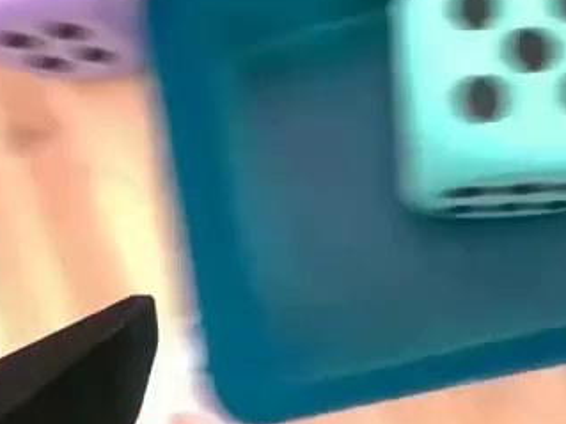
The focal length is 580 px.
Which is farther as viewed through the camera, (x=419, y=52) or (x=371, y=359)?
(x=371, y=359)

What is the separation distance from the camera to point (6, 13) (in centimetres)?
25.3

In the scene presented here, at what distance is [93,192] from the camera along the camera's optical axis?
31.4 cm

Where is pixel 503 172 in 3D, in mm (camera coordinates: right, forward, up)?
(71, 183, 13)

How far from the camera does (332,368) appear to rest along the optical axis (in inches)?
10.58

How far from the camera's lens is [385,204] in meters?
0.274

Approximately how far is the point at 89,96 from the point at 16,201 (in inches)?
2.76

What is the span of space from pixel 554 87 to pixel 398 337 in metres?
0.135

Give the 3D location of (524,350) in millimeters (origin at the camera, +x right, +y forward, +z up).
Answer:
(103, 237, -59)

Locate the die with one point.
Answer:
(526, 80)

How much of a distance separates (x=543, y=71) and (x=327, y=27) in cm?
13.9

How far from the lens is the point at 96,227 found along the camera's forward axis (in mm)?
310

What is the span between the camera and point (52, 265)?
0.313m

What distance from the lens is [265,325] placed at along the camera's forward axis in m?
0.277

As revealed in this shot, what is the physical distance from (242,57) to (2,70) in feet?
0.474

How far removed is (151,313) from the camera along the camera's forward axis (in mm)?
106

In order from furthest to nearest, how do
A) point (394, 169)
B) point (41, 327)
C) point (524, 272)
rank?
point (41, 327) > point (394, 169) > point (524, 272)

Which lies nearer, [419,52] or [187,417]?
[419,52]
